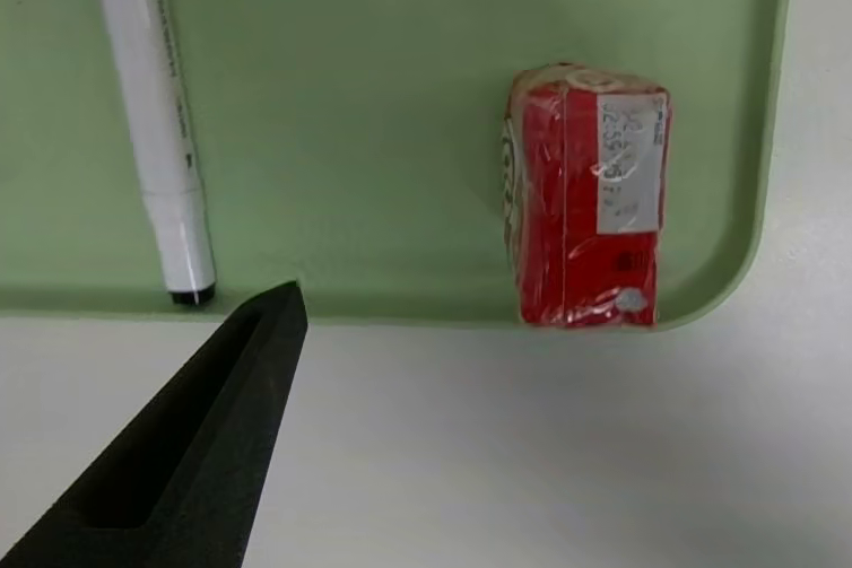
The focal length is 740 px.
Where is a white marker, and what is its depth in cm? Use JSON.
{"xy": [158, 141], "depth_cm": 21.8}
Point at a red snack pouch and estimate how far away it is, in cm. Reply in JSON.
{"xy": [585, 127], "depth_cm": 13.5}
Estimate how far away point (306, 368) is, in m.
0.26
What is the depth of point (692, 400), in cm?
25.2
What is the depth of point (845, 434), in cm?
25.2
